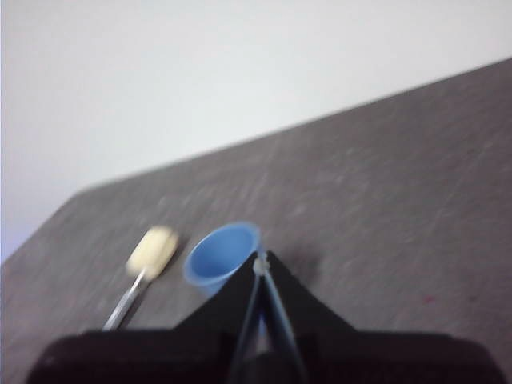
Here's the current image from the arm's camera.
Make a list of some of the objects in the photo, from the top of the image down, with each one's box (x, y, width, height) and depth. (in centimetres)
1. blue cup: [183, 222, 79, 75], 40.6 cm
2. brush with metal handle: [103, 226, 75, 104], 56.4 cm

